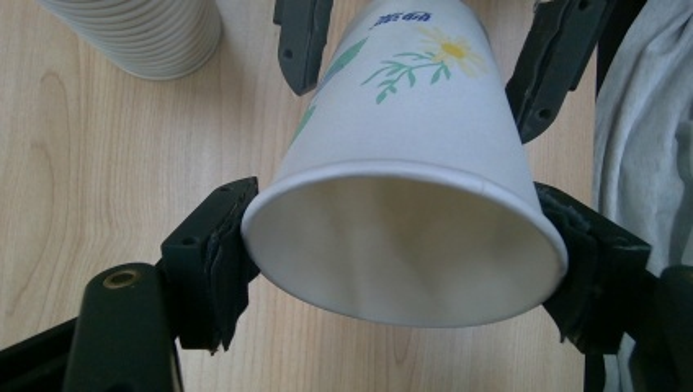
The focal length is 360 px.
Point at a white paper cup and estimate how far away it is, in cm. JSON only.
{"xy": [414, 160], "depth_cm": 5.5}
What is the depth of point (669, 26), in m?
0.251
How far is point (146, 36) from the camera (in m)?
0.167
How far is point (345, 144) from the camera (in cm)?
6.1
